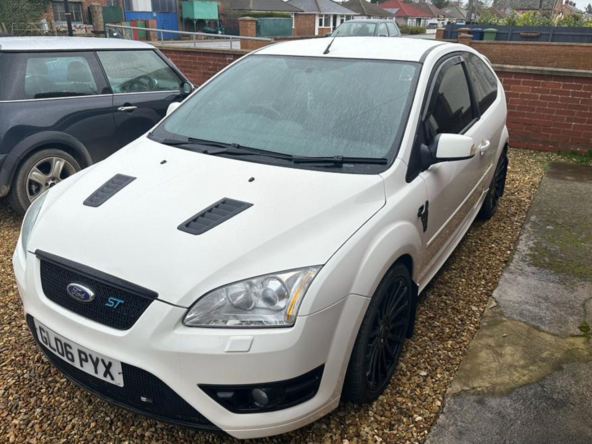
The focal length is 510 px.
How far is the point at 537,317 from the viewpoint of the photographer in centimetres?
345

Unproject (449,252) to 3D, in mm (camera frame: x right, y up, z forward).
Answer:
(1103, -219, 3695)

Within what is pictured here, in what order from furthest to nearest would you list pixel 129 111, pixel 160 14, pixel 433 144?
pixel 160 14
pixel 129 111
pixel 433 144

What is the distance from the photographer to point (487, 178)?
4508 mm

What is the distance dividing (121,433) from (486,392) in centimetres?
187

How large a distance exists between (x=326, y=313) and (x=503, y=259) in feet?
9.31

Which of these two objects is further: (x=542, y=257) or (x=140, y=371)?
(x=542, y=257)

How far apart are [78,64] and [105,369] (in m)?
4.02

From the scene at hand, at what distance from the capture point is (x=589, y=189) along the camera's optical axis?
20.1 feet

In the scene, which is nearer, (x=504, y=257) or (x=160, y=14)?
(x=504, y=257)

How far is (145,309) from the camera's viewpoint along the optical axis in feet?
6.51

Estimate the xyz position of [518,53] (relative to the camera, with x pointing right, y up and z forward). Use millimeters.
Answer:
(7934, 6033, 18569)

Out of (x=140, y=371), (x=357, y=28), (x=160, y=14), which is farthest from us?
(x=160, y=14)

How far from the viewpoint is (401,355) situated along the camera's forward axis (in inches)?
117

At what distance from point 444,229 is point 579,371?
1121 mm

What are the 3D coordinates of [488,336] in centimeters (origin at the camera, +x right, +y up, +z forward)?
(122, -72, 324)

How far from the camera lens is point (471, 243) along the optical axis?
15.3 feet

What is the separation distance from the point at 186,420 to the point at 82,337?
554mm

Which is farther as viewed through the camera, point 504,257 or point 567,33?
point 567,33

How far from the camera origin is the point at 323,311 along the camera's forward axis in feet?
6.65

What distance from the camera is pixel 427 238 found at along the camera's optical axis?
2.99m

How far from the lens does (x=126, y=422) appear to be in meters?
2.45

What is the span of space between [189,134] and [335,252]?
1.45 m
